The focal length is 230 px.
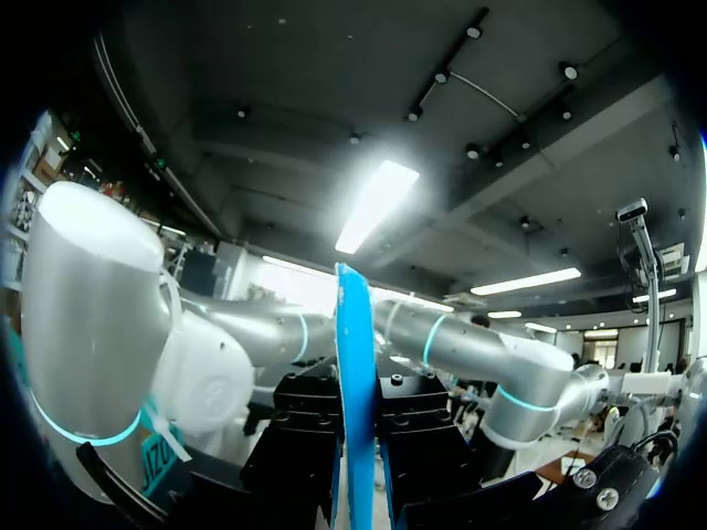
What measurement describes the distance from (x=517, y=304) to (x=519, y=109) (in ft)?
16.11

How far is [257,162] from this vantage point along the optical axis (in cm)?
281.0

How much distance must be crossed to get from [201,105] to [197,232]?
336.4 cm

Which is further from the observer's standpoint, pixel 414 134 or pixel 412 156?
pixel 412 156

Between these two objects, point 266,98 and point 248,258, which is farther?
point 248,258

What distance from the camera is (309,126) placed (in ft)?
7.00

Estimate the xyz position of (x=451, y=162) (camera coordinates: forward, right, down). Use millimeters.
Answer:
(2113, 941, -1131)

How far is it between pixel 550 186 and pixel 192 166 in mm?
4819

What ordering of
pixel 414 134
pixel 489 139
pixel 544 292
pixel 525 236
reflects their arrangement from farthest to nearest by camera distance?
pixel 544 292 > pixel 525 236 > pixel 414 134 > pixel 489 139

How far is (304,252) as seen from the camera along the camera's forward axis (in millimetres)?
4853

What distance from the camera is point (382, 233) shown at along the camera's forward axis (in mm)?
3937

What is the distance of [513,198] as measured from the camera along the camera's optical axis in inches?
87.37

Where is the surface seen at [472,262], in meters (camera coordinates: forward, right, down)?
(3.796, 1.966, -0.168)

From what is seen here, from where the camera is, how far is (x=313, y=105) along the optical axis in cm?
184.4

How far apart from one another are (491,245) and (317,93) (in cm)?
305.0

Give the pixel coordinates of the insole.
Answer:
(354, 366)

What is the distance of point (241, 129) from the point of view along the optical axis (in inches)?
88.64

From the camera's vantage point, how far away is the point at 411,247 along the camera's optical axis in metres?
3.54
